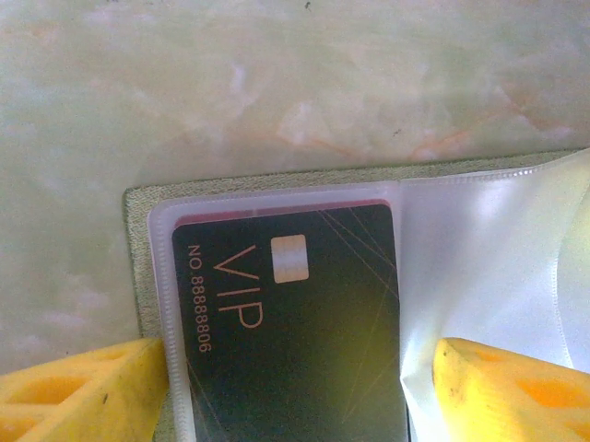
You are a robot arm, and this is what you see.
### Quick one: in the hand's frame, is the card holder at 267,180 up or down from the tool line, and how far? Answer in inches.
1.3 inches up

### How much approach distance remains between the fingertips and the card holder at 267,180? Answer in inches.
0.9 inches

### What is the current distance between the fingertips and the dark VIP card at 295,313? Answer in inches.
0.3 inches

